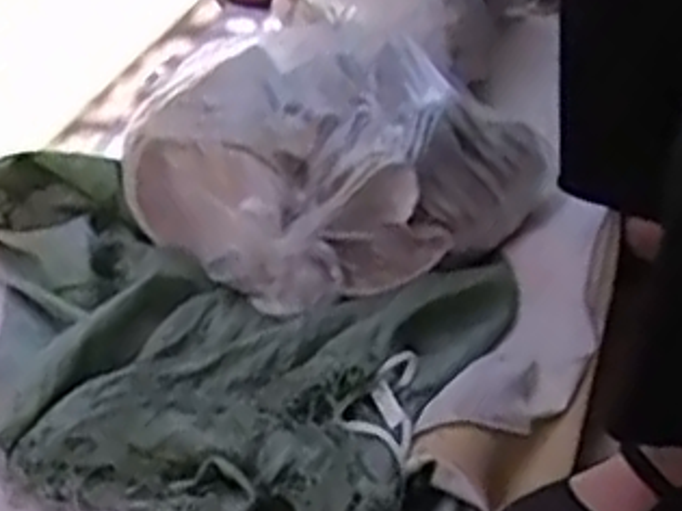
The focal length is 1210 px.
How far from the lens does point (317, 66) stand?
1406mm

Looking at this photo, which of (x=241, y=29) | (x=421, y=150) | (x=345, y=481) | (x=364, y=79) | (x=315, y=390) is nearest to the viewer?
(x=345, y=481)

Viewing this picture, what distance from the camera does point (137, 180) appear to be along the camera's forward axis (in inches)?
56.22

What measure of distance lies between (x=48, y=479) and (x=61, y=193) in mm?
448

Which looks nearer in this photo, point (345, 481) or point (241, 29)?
point (345, 481)

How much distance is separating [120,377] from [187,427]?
5.71 inches

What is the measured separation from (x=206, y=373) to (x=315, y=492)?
0.252 metres

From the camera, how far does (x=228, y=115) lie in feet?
4.411

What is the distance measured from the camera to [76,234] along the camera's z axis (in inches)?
57.82

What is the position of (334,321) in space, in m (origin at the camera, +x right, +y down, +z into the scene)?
(-0.006, 0.069, 1.257)

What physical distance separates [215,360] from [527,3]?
45.89 inches

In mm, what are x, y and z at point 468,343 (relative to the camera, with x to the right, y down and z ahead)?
(131, 90, 1235)

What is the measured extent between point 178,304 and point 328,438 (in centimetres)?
33.4

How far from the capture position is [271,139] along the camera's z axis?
1.331m

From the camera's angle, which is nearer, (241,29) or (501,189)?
(501,189)

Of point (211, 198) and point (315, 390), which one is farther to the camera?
point (211, 198)

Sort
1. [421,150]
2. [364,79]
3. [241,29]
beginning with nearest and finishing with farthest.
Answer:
[421,150], [364,79], [241,29]

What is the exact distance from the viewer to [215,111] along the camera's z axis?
1.348 m

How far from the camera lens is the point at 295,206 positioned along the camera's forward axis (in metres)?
1.315

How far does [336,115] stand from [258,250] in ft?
0.581

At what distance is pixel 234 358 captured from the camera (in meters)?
1.235

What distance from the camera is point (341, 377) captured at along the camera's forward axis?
1130 mm

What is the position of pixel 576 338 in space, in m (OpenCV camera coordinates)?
(0.241, 0.085, 1.220)
